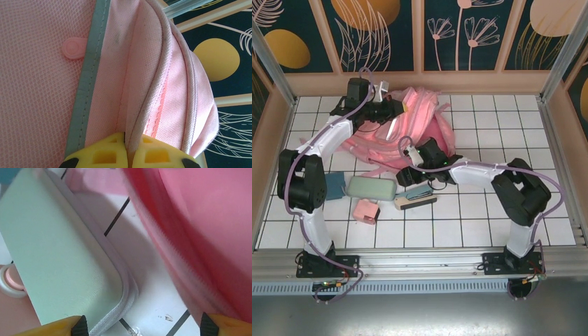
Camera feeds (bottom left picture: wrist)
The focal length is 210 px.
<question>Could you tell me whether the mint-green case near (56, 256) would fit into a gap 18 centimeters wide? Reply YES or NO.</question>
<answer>YES</answer>
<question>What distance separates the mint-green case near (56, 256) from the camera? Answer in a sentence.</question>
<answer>Seen from the camera, the mint-green case near (56, 256) lies at a depth of 0.151 meters.</answer>
